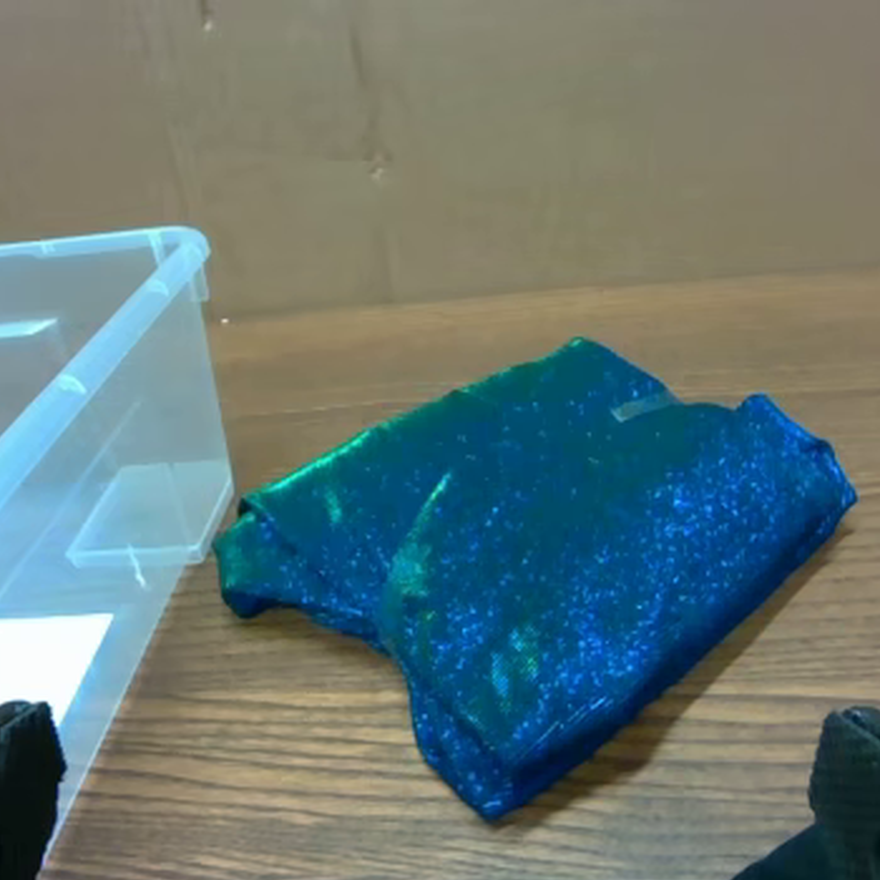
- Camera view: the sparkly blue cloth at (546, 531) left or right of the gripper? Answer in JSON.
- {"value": "right"}
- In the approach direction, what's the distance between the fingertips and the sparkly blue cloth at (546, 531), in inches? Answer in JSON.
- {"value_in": 8.0}
